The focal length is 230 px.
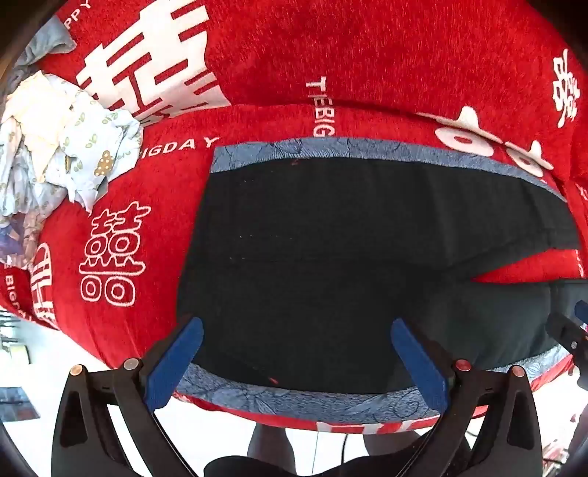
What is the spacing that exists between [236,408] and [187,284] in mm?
161

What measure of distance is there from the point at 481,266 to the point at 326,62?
35.7 cm

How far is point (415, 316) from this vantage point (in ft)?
0.647

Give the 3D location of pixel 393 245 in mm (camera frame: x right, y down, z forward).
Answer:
(108, -5, 231)

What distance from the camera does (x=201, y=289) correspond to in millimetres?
245

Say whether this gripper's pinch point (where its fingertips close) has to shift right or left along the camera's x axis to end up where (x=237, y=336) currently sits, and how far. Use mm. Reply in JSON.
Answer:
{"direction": "left", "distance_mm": 62}

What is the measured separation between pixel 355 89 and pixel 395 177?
0.166m

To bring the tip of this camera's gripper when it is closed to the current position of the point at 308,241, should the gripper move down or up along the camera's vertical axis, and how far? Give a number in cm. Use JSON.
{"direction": "up", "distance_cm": 4.3}

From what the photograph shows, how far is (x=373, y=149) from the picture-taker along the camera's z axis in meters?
0.278

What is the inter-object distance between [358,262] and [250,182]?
17.4 centimetres

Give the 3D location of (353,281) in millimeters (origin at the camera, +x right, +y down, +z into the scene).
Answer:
(59, 32, 221)

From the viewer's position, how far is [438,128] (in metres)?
0.296

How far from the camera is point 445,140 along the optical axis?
0.937 ft

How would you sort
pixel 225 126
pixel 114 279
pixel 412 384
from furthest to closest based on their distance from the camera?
1. pixel 225 126
2. pixel 114 279
3. pixel 412 384

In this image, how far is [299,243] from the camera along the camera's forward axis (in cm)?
24.6

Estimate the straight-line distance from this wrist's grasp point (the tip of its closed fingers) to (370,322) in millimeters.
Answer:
110

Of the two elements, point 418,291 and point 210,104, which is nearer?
point 418,291

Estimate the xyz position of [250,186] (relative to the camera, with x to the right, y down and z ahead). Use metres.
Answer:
(-0.059, -0.084, 0.289)

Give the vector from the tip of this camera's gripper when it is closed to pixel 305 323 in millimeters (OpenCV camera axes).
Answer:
(11, 38, 84)

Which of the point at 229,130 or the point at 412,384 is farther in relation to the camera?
the point at 229,130

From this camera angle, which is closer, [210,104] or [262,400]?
[262,400]

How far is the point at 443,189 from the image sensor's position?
0.246 m

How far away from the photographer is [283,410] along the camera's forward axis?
0.654 ft

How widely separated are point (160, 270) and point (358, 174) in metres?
0.296

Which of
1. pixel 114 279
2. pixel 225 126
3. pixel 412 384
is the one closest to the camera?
pixel 412 384

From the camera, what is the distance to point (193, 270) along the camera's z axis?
26.3 cm

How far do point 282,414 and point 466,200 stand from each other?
0.352 m
